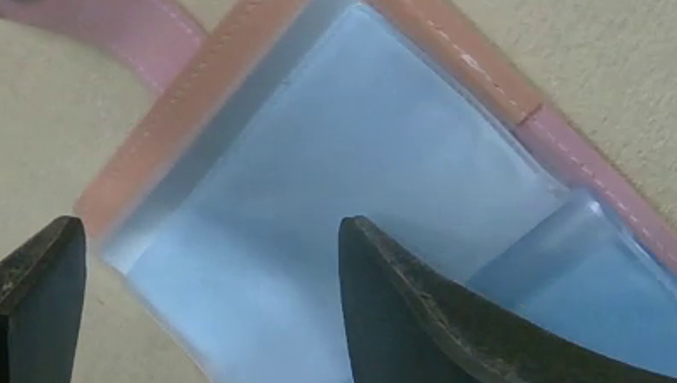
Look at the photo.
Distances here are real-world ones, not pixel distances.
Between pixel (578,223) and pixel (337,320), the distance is 5.7 centimeters.
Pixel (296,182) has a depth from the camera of 16.9 centimeters.
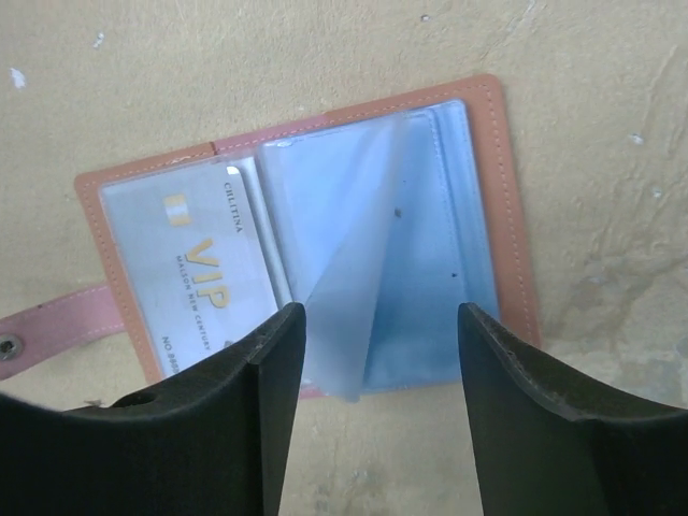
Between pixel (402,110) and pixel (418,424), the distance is 12.0 centimeters.
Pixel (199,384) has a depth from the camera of 8.5 centimeters.
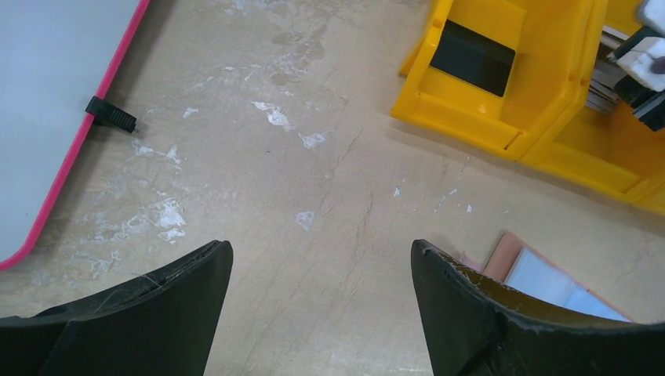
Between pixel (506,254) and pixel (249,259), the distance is 23.3 centimeters.
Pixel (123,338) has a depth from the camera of 7.2 centimeters.
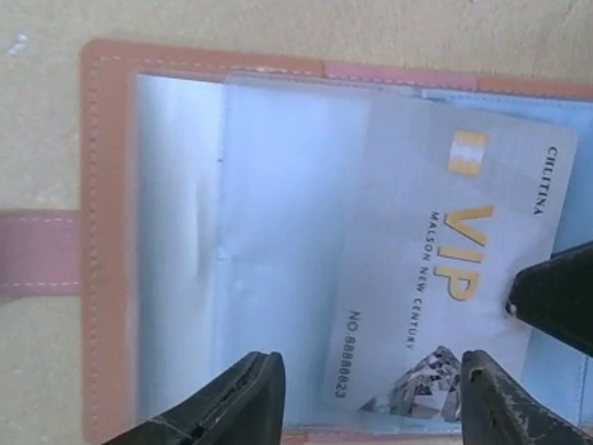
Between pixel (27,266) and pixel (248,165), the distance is 6.1 centimeters.
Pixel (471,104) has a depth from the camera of 17.7 centimeters.
